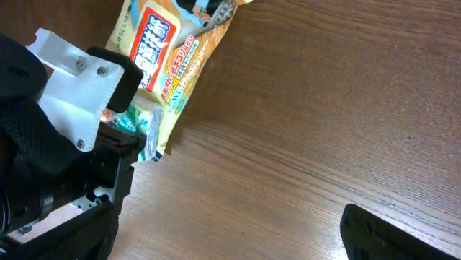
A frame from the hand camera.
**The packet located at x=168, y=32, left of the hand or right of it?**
Left.

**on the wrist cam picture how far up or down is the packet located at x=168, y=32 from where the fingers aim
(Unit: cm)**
Up by 6.2 centimetres.

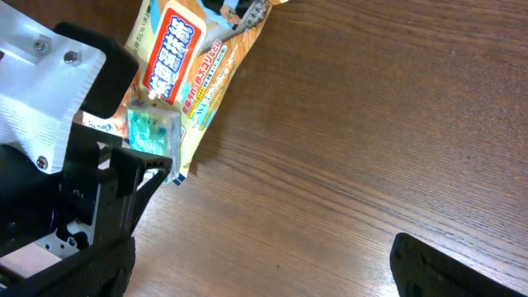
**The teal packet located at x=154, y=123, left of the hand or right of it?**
Left.

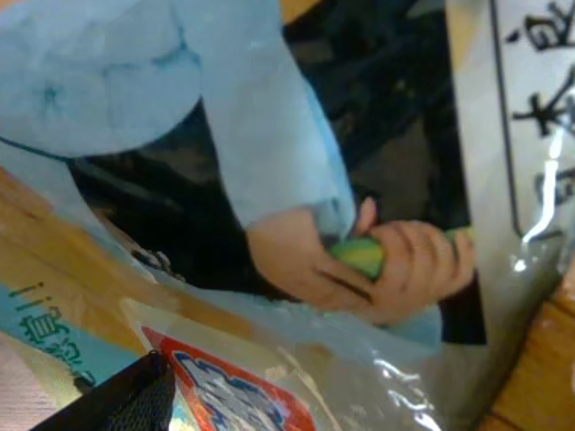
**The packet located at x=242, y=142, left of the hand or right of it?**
Left.

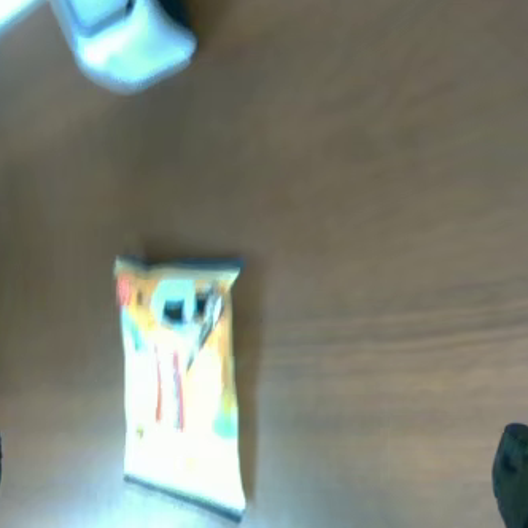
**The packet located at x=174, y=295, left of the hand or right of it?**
Left.

